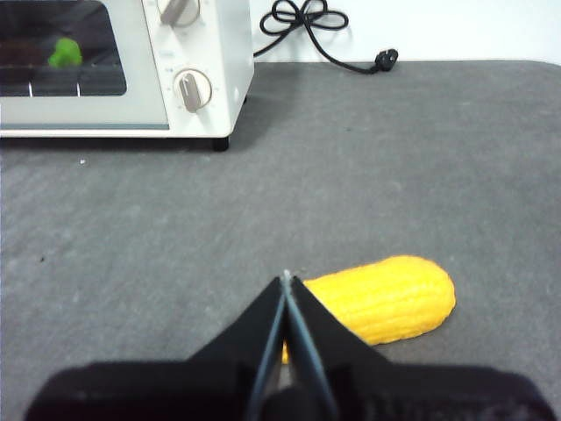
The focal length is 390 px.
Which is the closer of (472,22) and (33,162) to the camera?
(33,162)

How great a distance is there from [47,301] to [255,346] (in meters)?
0.251

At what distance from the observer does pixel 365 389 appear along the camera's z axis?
0.175 ft

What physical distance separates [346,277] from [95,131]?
0.323 metres

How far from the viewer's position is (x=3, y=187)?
0.390 m

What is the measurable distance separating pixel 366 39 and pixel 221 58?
1.367 ft

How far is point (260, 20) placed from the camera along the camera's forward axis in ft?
2.219

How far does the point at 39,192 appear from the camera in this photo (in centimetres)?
38.2

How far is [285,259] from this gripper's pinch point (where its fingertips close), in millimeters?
182

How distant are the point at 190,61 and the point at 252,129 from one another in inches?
5.47

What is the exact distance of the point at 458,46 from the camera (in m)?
0.695

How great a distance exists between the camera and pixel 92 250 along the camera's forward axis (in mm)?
316

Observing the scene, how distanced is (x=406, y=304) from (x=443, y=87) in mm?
479

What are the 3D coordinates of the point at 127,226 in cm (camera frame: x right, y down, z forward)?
(-13.7, 1.5, 34.0)

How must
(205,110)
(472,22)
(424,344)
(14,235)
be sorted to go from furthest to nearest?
(472,22) > (205,110) > (14,235) > (424,344)

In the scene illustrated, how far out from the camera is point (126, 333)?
0.252m

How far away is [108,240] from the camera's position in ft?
1.066

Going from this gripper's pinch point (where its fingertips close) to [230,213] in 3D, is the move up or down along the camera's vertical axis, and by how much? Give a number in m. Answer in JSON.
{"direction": "up", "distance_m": 0.026}

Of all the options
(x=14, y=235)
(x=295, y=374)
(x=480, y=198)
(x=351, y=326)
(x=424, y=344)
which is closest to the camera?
(x=295, y=374)

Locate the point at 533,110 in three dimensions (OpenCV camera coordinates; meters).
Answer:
(0.326, -0.131, 0.526)

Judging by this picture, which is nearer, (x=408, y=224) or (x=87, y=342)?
(x=87, y=342)

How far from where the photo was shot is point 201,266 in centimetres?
30.0

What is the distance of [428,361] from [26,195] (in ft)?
1.233

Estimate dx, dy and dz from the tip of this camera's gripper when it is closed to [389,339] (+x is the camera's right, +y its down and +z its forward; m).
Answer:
(0.059, 0.047, 0.110)

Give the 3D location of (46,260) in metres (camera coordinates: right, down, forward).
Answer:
(-0.187, 0.040, 0.306)

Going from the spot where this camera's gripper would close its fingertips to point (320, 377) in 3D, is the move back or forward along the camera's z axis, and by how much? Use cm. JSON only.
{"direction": "back", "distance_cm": 4.6}

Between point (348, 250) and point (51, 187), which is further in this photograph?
point (51, 187)
